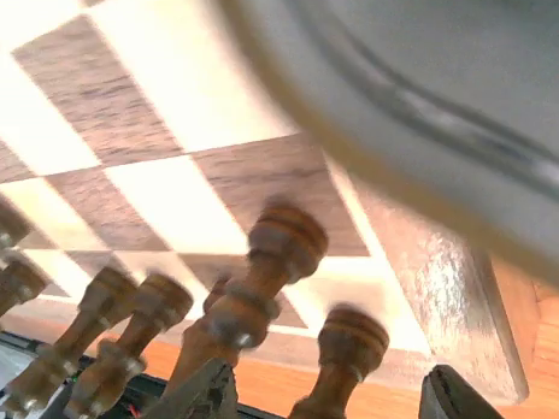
[request] which closer to fingertip, the dark brown pawn at pixel (x=353, y=342) or the dark turned chessman at pixel (x=106, y=301)
[reply] dark brown pawn
